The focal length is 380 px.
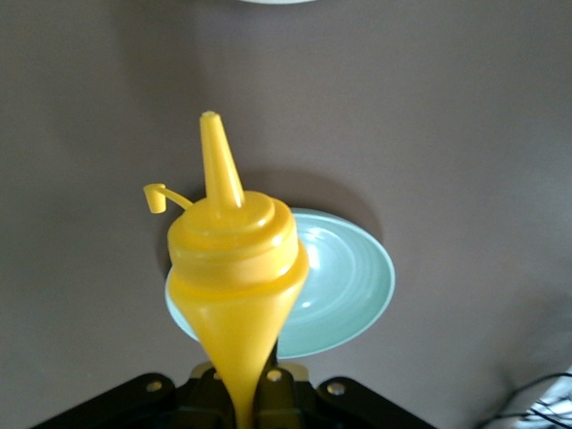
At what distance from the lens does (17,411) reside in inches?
18.81

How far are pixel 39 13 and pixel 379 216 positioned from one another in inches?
10.49

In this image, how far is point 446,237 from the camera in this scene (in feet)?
1.12

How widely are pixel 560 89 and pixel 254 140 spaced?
214 mm

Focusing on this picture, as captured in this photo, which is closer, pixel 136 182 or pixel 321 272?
pixel 136 182

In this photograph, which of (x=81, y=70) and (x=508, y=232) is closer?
(x=81, y=70)

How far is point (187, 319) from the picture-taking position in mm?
106

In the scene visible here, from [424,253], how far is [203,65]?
9.94 inches

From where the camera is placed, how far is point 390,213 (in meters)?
0.32

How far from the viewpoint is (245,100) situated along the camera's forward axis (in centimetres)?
24.4

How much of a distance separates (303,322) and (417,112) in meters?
0.23

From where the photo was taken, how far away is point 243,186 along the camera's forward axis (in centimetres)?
28.5

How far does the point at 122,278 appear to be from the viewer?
33.9cm

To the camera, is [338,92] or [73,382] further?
[73,382]

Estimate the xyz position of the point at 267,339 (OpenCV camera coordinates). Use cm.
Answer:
(-0.5, 3.6, 10.8)

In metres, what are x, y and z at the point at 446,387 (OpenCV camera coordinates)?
(0.229, 0.248, 0.537)

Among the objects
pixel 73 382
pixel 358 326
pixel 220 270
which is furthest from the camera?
pixel 73 382

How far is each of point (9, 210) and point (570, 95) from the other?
417mm

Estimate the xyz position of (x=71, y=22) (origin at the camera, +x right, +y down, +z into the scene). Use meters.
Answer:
(-0.119, -0.107, 0.206)

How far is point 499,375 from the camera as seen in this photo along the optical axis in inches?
20.83

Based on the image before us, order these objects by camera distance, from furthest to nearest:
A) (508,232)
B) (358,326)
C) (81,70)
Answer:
(358,326) → (508,232) → (81,70)

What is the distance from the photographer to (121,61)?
0.727 ft

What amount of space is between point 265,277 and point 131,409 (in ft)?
0.17
